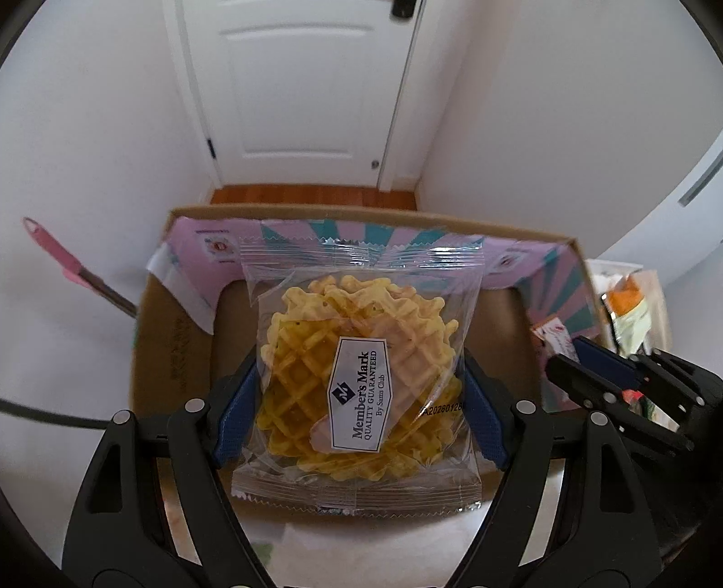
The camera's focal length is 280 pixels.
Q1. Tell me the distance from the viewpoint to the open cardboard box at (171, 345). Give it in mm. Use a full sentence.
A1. The camera is separated from the open cardboard box at (171, 345) by 146 millimeters.

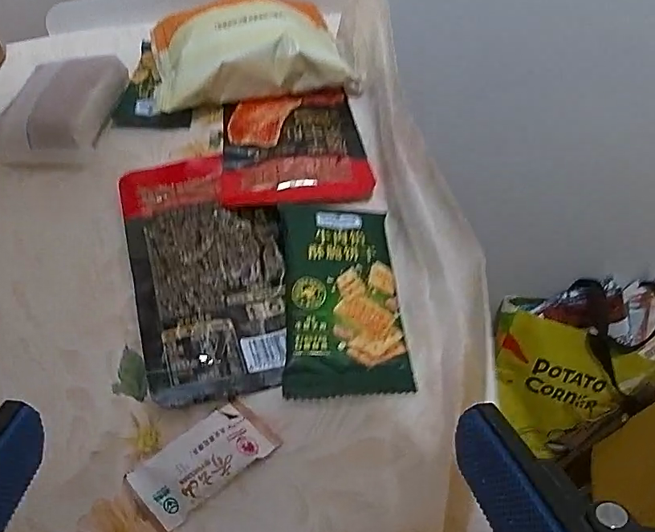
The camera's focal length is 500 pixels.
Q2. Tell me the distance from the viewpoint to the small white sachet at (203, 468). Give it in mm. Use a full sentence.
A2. The camera is separated from the small white sachet at (203, 468) by 163 millimeters.

